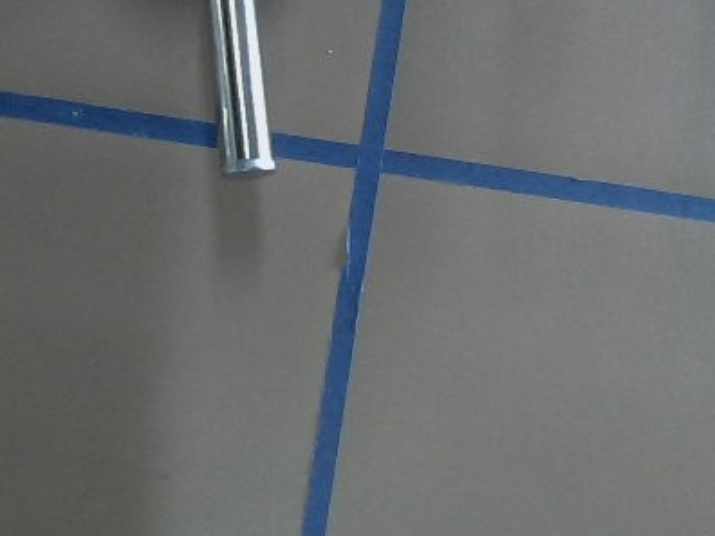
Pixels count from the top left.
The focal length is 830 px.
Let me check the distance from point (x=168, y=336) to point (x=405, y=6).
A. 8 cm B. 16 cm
B.
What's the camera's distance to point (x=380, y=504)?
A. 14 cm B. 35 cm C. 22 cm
B.
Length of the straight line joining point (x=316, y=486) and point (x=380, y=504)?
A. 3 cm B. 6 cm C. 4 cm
A.
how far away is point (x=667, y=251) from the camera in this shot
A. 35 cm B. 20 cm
A.
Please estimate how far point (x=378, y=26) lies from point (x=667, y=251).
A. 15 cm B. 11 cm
A.
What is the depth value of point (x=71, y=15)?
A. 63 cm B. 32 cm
B.
